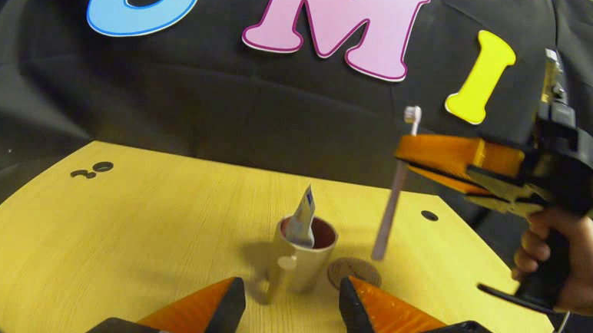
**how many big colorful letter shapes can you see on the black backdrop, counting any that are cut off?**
three of them

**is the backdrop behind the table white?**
no, the backdrop is black.

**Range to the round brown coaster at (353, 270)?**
36.3 cm

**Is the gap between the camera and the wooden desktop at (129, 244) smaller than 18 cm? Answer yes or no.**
no

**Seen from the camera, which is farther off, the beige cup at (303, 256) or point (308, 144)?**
point (308, 144)

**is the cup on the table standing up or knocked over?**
the cup is standing upright.

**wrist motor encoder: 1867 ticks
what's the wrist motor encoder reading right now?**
the wrist motor encoder reads 1867 ticks.

